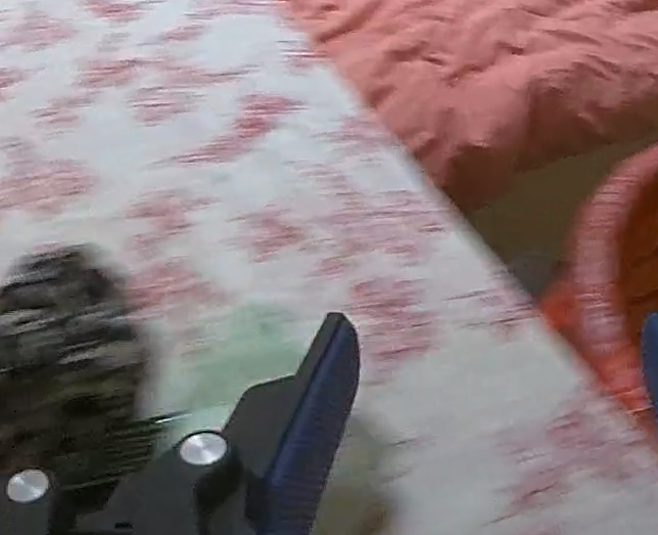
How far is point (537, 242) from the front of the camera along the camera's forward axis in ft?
2.791

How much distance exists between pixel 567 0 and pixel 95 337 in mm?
941

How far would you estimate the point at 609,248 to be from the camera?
0.831 feet

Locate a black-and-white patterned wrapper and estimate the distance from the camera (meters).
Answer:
(48, 338), 0.153 meters

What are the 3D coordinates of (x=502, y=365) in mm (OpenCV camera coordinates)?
(59, 35, 211)

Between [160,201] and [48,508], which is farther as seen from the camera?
[160,201]

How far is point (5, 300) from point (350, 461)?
0.371 ft

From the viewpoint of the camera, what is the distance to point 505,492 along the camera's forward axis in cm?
18.2

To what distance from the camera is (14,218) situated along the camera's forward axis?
25.7cm

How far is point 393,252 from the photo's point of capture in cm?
24.5

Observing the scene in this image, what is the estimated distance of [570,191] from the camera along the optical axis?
808 millimetres

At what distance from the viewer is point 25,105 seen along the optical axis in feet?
1.011

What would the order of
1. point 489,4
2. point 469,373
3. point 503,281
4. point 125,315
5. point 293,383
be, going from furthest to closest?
point 489,4 > point 503,281 > point 469,373 > point 125,315 > point 293,383

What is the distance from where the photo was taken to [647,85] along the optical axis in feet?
2.501

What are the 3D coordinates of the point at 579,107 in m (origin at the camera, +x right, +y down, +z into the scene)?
(0.314, -0.201, 0.732)

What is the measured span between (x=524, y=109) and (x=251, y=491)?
70.5cm

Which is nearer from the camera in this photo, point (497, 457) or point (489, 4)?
point (497, 457)

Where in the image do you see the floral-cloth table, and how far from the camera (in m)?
(99,143), 0.288 m

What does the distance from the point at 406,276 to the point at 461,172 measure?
48.1 cm
